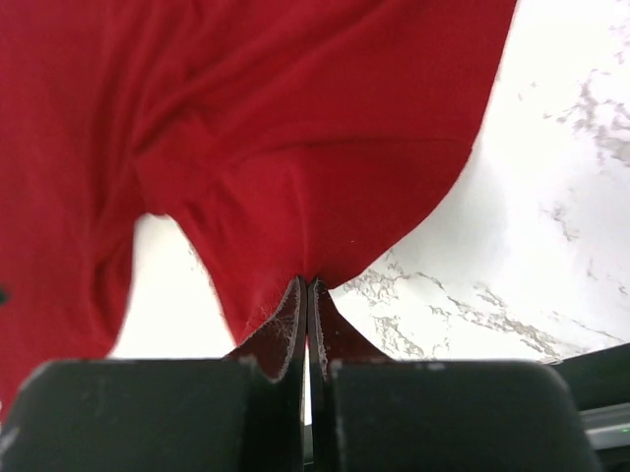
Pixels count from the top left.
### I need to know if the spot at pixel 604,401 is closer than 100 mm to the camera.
No.

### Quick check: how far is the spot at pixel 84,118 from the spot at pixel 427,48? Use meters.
0.277 m.

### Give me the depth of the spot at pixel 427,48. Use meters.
0.211 m.

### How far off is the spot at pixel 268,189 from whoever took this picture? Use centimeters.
24.6 cm.

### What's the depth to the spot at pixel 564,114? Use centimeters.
19.3 cm.

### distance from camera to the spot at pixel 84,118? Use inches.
12.5 in.

